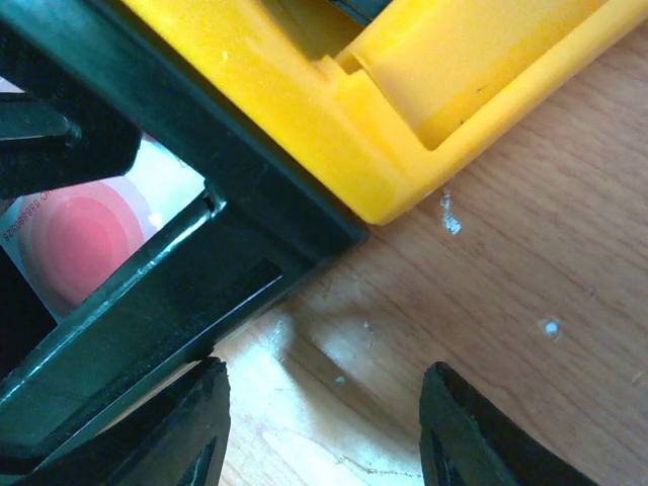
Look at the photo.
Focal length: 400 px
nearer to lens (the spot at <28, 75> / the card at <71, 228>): spot at <28, 75>
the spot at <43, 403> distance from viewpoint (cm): 9.4
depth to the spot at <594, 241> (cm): 8.4
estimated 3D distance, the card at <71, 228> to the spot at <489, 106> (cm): 11.2
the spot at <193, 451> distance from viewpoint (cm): 7.5
